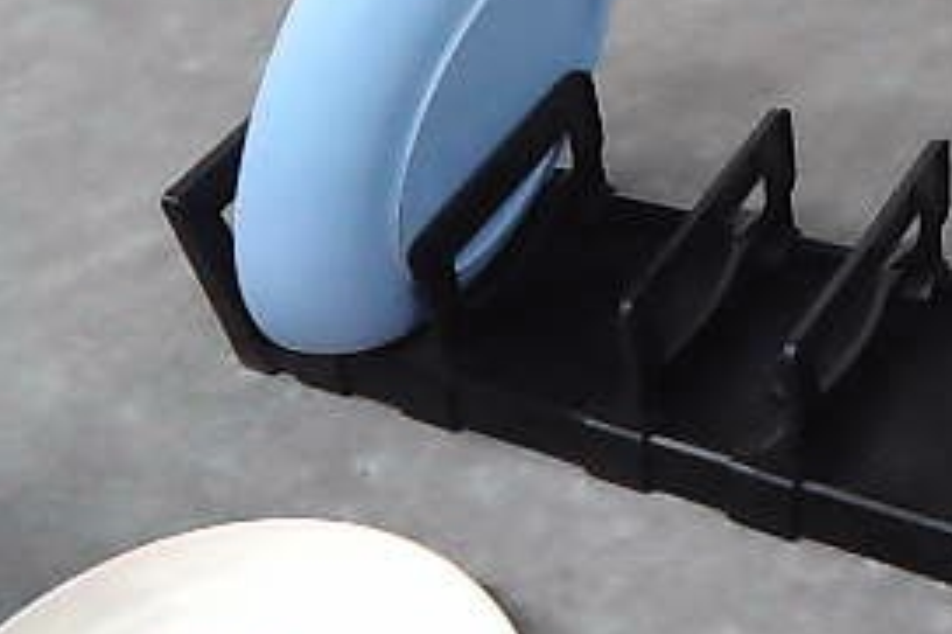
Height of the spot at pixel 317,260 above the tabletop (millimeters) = 92
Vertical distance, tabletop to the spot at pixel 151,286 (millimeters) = 0
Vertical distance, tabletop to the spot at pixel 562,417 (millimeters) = 18
